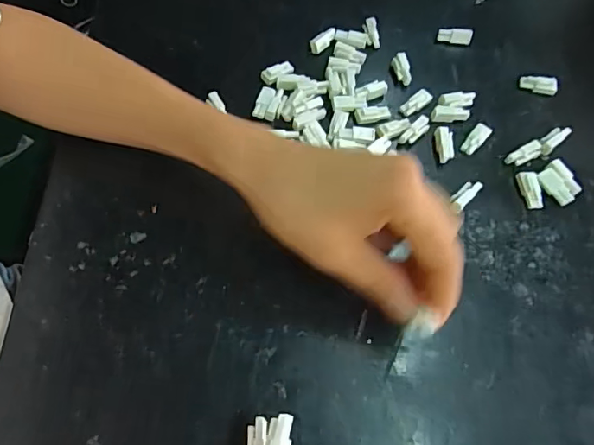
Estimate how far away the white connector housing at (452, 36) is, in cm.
39.5
